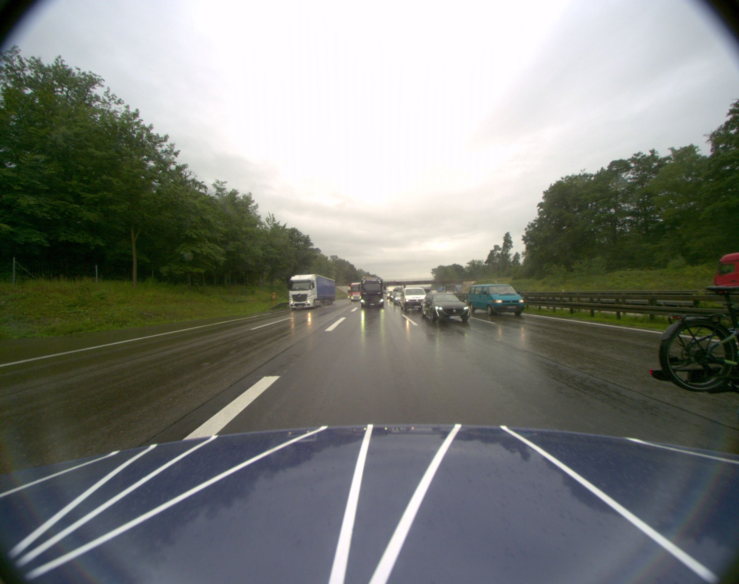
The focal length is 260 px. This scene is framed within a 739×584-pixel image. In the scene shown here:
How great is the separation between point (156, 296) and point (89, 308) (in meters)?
4.69

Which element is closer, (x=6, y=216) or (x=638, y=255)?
(x=6, y=216)

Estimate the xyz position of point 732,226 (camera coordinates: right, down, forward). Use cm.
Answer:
(4929, -924, 3535)

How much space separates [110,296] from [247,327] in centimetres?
1002

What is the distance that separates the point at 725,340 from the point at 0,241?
27036 millimetres

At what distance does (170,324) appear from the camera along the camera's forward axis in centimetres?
1673

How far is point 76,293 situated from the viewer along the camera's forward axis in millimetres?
15967

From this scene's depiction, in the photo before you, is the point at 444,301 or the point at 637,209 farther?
the point at 637,209

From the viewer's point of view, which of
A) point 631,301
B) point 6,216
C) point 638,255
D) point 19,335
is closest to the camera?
point 631,301

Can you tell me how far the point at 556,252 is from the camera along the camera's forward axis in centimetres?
6394

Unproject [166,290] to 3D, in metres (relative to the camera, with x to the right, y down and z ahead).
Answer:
(-18.37, -0.42, 23.31)

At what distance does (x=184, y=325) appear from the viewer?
18.3 metres

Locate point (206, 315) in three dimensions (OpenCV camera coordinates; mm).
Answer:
(-13064, 1633, 20578)

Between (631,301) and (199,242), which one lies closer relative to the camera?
(631,301)

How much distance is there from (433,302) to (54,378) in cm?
1334

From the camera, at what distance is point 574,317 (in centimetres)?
1375

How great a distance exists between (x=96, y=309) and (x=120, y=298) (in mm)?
2327

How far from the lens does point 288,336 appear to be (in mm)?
10358

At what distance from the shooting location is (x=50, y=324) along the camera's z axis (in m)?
12.9

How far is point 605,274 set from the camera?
43580 millimetres

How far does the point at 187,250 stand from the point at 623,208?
80844 mm

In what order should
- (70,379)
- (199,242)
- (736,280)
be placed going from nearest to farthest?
(736,280)
(70,379)
(199,242)

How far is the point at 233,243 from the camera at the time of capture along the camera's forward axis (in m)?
31.5
